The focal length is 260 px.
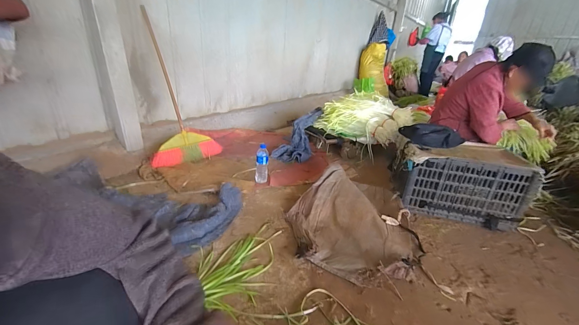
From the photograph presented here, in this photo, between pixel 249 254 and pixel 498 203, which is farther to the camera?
pixel 498 203

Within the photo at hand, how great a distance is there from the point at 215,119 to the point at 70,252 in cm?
202.1

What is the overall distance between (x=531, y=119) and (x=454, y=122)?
1.764 ft

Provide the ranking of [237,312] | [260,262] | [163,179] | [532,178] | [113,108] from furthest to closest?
1. [113,108]
2. [163,179]
3. [532,178]
4. [260,262]
5. [237,312]

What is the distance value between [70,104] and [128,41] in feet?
1.64

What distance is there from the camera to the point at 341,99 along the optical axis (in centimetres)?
191.1

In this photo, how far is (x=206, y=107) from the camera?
205.1 cm

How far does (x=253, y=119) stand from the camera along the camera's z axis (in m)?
2.35

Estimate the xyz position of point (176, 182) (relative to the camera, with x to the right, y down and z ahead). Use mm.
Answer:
(-584, 102, 1327)

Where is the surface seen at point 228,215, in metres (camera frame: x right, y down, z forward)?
(-0.262, 0.229, 1.099)

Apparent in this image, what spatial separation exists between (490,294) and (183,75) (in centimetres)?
201.2

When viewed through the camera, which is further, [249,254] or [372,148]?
[372,148]

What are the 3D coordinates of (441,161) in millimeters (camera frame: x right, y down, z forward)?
(671, -5, 1132)

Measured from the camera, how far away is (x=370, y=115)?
1753 millimetres

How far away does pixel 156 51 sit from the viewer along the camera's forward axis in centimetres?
166.3

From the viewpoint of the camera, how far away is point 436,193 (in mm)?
1192

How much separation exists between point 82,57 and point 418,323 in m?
1.82

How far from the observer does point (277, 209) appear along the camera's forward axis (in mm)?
1180

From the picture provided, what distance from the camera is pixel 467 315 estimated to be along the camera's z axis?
2.473ft

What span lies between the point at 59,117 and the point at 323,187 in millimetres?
1494

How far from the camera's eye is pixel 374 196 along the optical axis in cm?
134.2

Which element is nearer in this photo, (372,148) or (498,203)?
(498,203)

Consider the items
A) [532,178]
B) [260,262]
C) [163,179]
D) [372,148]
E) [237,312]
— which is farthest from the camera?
[372,148]
